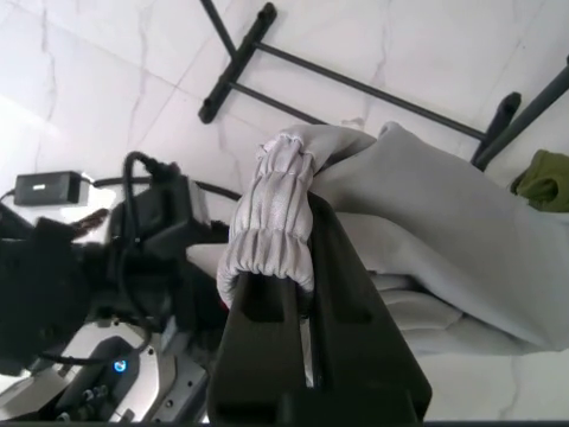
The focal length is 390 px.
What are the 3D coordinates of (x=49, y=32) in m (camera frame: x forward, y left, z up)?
(1.344, 0.862, 0.663)

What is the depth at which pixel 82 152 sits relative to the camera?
3.974 feet

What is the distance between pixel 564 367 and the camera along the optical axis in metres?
0.871

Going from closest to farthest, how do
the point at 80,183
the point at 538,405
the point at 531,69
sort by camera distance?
1. the point at 538,405
2. the point at 531,69
3. the point at 80,183

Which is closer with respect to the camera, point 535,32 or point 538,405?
point 538,405

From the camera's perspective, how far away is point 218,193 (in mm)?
1097

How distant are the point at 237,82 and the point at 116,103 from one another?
16.27 inches

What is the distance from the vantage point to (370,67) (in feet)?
3.585

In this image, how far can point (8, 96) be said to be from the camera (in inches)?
51.77

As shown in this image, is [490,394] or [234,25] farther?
[234,25]

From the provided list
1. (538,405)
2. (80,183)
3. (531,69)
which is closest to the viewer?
(538,405)

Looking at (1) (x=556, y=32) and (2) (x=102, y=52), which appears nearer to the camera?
(1) (x=556, y=32)

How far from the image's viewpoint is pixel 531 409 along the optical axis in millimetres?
866

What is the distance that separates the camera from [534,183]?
1.724 feet

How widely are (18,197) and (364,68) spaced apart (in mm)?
1133

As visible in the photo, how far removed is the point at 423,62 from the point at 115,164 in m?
0.953

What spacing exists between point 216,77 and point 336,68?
365 millimetres

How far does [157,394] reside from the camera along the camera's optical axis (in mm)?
453

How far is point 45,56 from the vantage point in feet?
4.342

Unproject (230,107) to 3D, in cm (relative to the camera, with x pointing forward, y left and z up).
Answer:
(114.9, 16.4, 31.8)

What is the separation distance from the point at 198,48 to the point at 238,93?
22.3 cm

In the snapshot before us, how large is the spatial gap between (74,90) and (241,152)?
0.662m

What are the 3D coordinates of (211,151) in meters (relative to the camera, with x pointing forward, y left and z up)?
(1.129, 0.218, 0.183)
